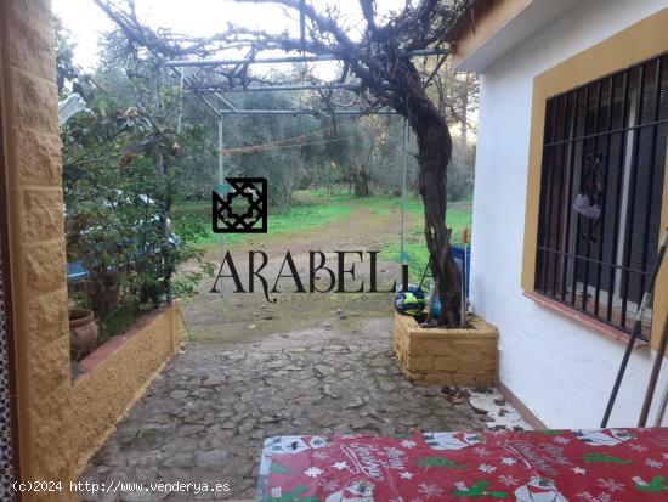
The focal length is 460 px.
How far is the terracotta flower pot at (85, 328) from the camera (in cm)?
300.5
